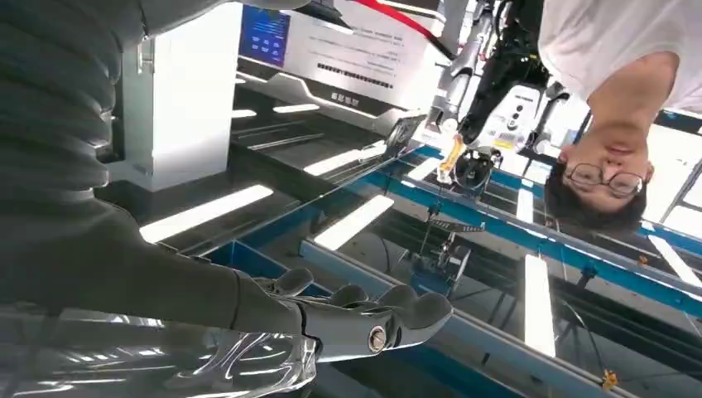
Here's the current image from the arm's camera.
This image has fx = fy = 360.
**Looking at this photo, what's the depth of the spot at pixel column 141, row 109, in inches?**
119.1 in

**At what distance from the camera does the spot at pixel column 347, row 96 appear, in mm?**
7638 mm

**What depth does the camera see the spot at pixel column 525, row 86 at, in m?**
1.771 m

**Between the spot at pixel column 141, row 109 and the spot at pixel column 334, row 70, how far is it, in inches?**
203.2 in

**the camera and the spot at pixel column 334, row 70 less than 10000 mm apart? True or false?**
true

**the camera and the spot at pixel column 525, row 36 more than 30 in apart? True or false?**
true

